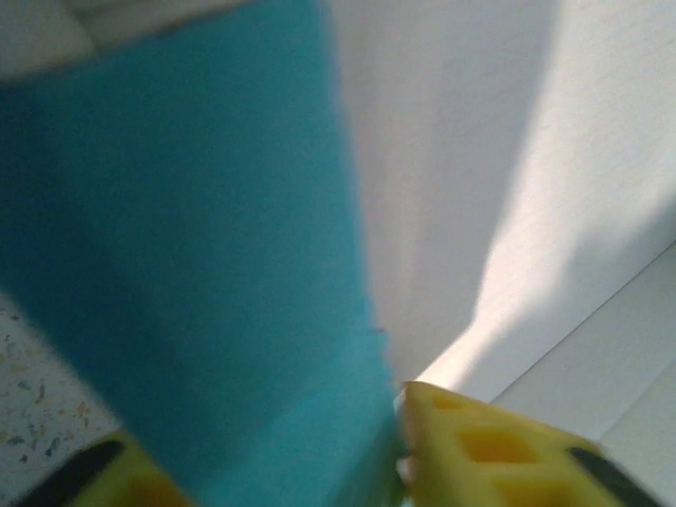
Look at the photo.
Q1. How far is the spot at pixel (430, 414) from me, looking through this camera?
[A] 72 mm
[B] 41 mm
A1. [A] 72 mm

Q2. Looking at this photo, what's the depth of the spot at pixel (13, 381)?
[A] 178 mm
[B] 59 mm
[C] 34 mm
[D] 103 mm
A2. [D] 103 mm

Q3. Depth reading at the spot at pixel (36, 479)?
[A] 240 mm
[B] 152 mm
[C] 62 mm
[D] 97 mm
A3. [D] 97 mm

Q4. Depth ordering question: the spot at pixel (642, 381) in front of the spot at pixel (294, 375) relative to the camera?
[A] Yes
[B] No
A4. [B] No

Q5. How far off is the spot at pixel (246, 481) from whoever took this picture?
[A] 13 mm
[B] 56 mm
[C] 6 mm
[D] 27 mm
A5. [B] 56 mm

Q6. What's the camera's distance to the spot at pixel (464, 472)?
[A] 29 mm
[B] 57 mm
A6. [B] 57 mm

Q7. Straight-line distance, the spot at pixel (36, 479) to the spot at pixel (430, 414)?
[A] 54 mm
[B] 31 mm
[C] 17 mm
[D] 95 mm
A7. [D] 95 mm

Q8. how far between the spot at pixel (246, 481) and the spot at pixel (642, 381)
[A] 106 mm
[B] 62 mm
[C] 182 mm
A8. [C] 182 mm

